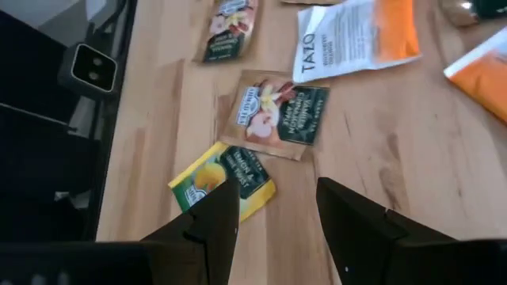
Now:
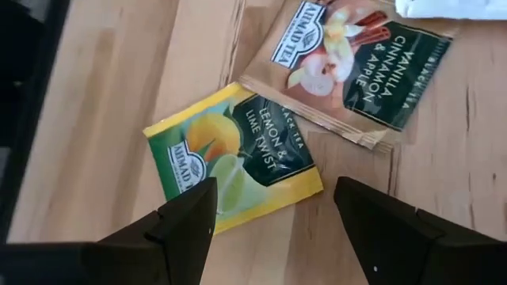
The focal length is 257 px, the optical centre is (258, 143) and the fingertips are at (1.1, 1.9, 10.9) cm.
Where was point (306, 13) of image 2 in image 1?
[249, 93]
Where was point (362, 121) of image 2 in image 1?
[291, 145]
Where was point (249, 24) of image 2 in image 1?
[221, 106]
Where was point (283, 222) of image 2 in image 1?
[260, 219]
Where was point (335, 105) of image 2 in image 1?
[274, 140]
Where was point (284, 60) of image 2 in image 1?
[242, 121]
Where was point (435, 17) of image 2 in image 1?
[314, 79]
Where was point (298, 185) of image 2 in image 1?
[264, 193]
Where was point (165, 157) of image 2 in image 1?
[183, 197]
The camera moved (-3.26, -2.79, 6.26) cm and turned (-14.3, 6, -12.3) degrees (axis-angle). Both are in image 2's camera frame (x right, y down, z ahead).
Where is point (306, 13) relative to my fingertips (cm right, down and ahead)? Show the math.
Same point in image 1: (249, 93)
Lens distortion: small
With the camera's turn undone = (249, 93) rotated by (14.3, -6, 12.3) degrees = (239, 17)
Shift in x = 239 - 306 = -67 px
Pixels from centre = 239 - 258 = -19 px
Depth = (focal length · move right - pixels from centre · move ahead) / shift = (257 · (-3.26) - (-19) · 6.26) / (-67) = (-837.82 - (-118.94)) / (-67) = -718.88 / (-67) = 10.7 cm
Right of the camera = (x - centre x) · depth / focal length = (306 - 258) · 10.7 / 257 = 2.0 cm
Down from the camera = (y - centre y) · depth / focal length = (13 - 143) · 10.7 / 257 = -5.4 cm
Offset = (right, down, depth) - fingertips = (2.0, -5.4, 10.7) - (1.1, 1.9, 10.9) = (0.9, -7.3, -0.2) cm
Would closing now pinch that exact spot? no
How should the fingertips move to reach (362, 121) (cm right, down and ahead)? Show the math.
Same point in image 1: (291, 145)
Lens distortion: small
With the camera's turn undone = (291, 145) rotated by (14.3, -6, 12.3) degrees = (270, 85)
Shift in x = 270 - 362 = -92 px
Pixels from centre = 270 - 258 = 12 px
Depth = (focal length · move right - pixels from centre · move ahead) / shift = (257 · (-3.26) - 12 · 6.26) / (-92) = (-837.82 - 75.12) / (-92) = -912.94 / (-92) = 9.9 cm
Right of the camera = (x - centre x) · depth / focal length = (362 - 258) · 9.9 / 257 = 4.0 cm
Down from the camera = (y - centre y) · depth / focal length = (121 - 143) · 9.9 / 257 = -0.8 cm
Offset = (right, down, depth) - fingertips = (4.0, -0.8, 9.9) - (1.1, 1.9, 10.9) = (2.9, -2.7, -1.0) cm
Would closing now pinch that exact spot? no
